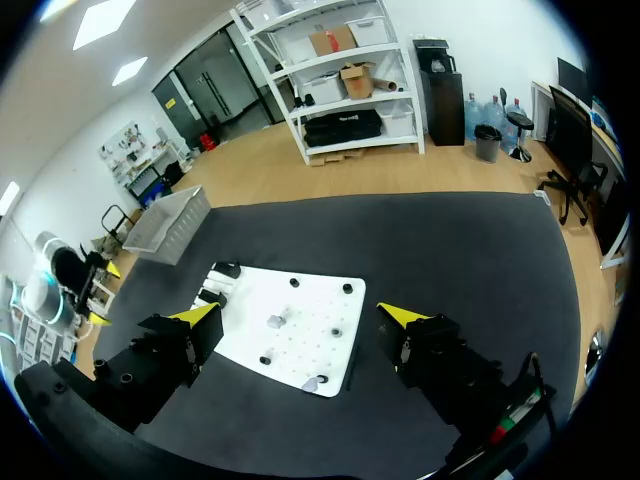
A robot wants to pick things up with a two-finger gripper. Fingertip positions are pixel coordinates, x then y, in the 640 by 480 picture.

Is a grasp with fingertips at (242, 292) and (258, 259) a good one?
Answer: No

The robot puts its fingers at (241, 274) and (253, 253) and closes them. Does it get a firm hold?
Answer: No

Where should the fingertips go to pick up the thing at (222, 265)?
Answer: [[227, 285], [233, 259]]

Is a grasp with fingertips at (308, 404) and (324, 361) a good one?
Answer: Yes

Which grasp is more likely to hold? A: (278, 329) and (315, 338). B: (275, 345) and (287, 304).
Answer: B

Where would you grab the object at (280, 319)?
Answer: [[264, 319], [297, 327]]

